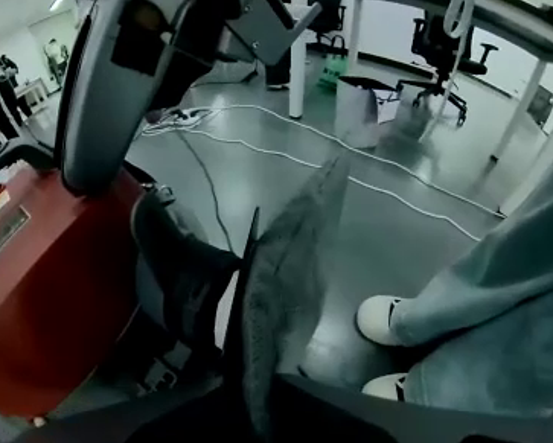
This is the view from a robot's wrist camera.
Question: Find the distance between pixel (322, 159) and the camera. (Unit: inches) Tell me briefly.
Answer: 38.5 in, roughly.

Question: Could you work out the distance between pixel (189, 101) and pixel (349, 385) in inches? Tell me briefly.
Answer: The distance is about 73.7 in.

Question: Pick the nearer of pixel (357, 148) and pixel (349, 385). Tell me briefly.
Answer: Should be pixel (349, 385).

